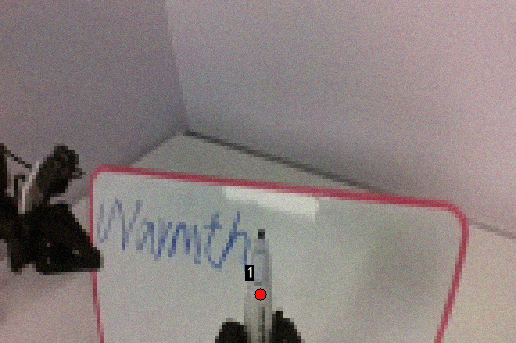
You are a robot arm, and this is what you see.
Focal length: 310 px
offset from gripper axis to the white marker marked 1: Left by 0.1 cm; up by 0.5 cm.
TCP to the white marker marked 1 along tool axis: 1.3 cm.
